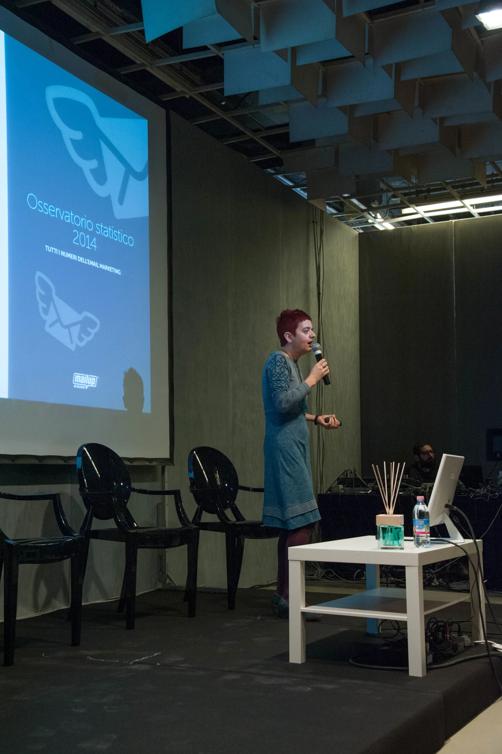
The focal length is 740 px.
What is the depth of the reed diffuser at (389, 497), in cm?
262.1
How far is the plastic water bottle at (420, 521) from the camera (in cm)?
267.6
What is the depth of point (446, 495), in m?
2.904
